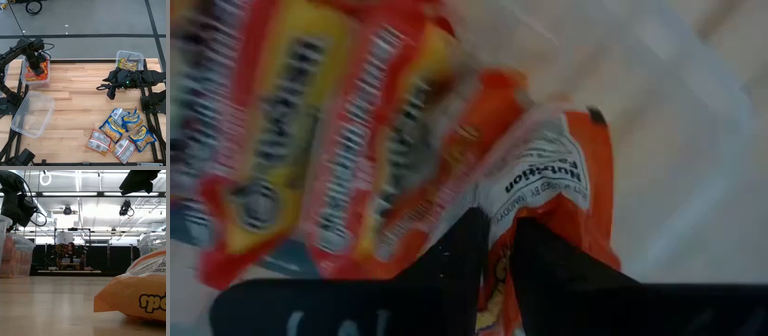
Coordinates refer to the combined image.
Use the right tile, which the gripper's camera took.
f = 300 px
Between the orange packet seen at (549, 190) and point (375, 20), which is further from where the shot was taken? point (375, 20)
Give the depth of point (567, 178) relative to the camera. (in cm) approx. 9.7 centimeters
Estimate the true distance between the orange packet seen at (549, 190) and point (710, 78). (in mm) approx. 267 millimeters
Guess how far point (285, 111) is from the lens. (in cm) approx. 19.6 centimeters
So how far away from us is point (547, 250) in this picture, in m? approx. 0.072 meters
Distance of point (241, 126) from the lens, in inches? approx. 7.8 inches
